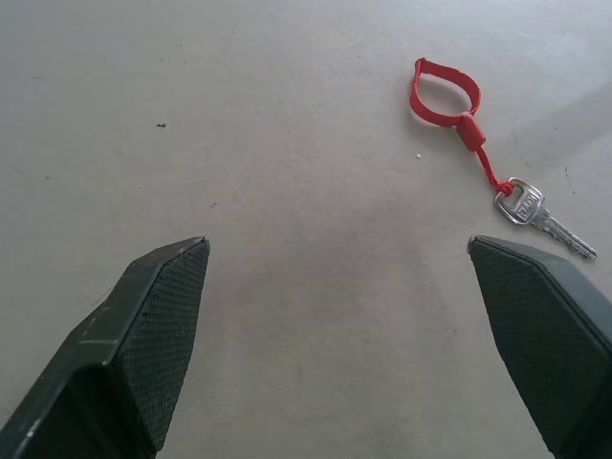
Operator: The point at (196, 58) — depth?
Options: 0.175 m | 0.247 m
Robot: 0.175 m
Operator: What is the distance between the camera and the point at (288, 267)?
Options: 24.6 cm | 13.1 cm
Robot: 13.1 cm
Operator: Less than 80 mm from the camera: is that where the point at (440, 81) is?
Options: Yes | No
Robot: No
